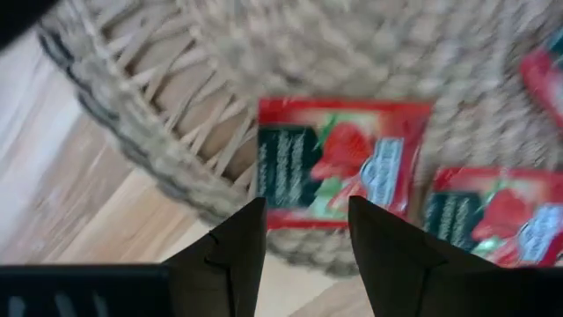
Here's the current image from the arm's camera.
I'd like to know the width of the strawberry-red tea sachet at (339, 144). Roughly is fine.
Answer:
0.07 meters
